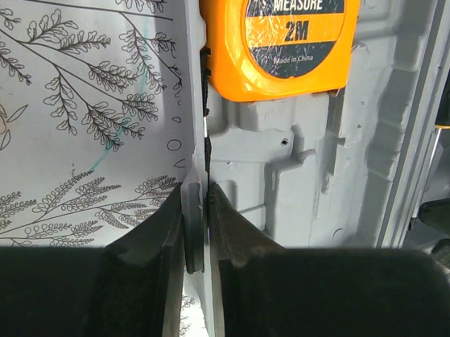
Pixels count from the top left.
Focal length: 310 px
### How far must the arm move sideways so the gripper is aligned with the tape measure?
(A) right: 2.9 centimetres
(B) left: 2.9 centimetres
(A) right: 2.9 centimetres

### What is the distance that the fingertips are from the screwdriver?
(A) 4.4 centimetres
(B) 7.8 centimetres
(C) 2.5 centimetres
(D) 13.9 centimetres
(D) 13.9 centimetres

